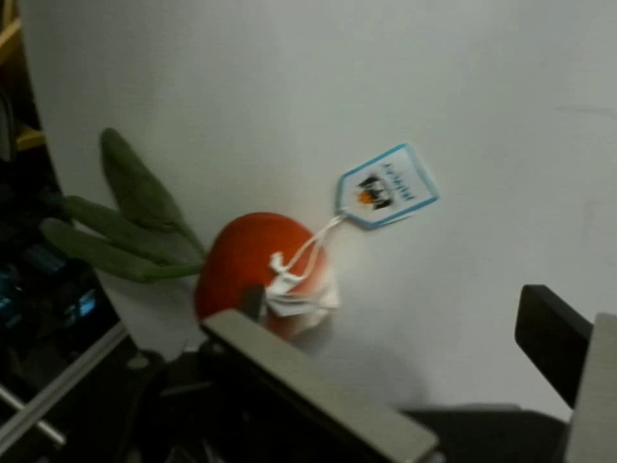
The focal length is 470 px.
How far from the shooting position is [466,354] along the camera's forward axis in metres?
0.279

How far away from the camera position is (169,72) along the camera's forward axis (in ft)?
0.887

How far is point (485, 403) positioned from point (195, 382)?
0.242 m

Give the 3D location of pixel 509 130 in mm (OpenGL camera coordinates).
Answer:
(84, 42, -198)

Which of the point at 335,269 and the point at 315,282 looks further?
the point at 335,269

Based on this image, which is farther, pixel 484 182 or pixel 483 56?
pixel 484 182

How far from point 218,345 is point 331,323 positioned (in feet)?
0.714

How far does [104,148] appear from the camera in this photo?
12.70 inches

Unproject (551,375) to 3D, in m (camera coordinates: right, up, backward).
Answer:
(0.073, -0.043, -0.143)

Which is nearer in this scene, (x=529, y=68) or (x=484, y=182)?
(x=529, y=68)

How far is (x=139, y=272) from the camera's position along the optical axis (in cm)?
31.3

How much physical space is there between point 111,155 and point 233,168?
0.095 m

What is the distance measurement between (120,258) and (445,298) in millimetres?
213

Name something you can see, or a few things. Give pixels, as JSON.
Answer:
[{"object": "string tag", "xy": [385, 186]}]

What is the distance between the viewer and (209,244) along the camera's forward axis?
34.1 centimetres

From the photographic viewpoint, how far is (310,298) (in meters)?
0.258

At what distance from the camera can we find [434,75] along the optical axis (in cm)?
20.1

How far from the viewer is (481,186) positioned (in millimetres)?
218
